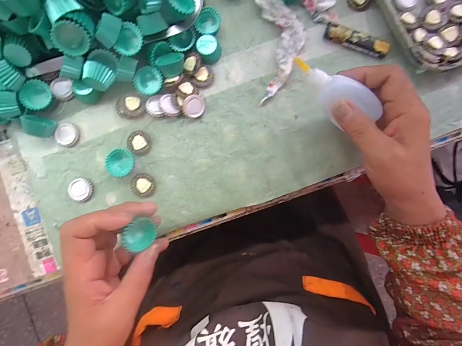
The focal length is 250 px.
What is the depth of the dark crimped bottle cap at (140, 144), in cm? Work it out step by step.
Edge pixels: (139, 130), (139, 155)
Physical span ≈ 3.1 cm
Span in the image = 155 − 130 = 25 px
Depth = focal length × physical span / span in the image = 250 × 3.1 / 25 = 31.0 cm
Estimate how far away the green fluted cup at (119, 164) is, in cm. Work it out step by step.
Edge pixels: (104, 163), (134, 163)
Physical span ≈ 3.6 cm
Span in the image = 134 − 104 = 30 px
Depth = focal length × physical span / span in the image = 250 × 3.6 / 30 = 30.0 cm
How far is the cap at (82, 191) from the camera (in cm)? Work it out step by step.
Edge pixels: (67, 190), (94, 190)
Physical span ≈ 3.2 cm
Span in the image = 94 − 67 = 27 px
Depth = focal length × physical span / span in the image = 250 × 3.2 / 27 = 29.6 cm
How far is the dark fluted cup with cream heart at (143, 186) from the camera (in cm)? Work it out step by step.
Edge pixels: (143, 172), (143, 197)
Physical span ≈ 3.0 cm
Span in the image = 197 − 172 = 25 px
Depth = focal length × physical span / span in the image = 250 × 3.0 / 25 = 30.0 cm
